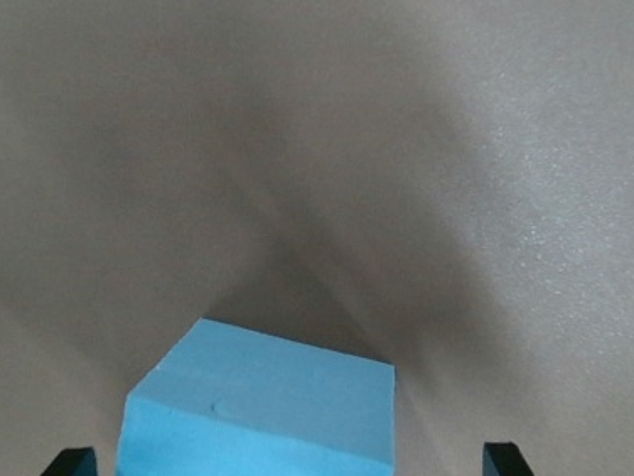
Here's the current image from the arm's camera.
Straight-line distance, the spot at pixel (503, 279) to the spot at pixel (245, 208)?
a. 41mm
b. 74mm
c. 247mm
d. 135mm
b.
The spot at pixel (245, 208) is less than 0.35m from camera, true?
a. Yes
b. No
a.
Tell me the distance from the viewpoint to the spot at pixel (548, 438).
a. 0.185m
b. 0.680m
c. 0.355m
a.
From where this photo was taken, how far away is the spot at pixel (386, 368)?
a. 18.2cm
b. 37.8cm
a.
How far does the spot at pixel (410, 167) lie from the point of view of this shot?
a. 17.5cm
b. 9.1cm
a.
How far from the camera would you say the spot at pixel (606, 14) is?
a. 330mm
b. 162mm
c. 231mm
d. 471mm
b.
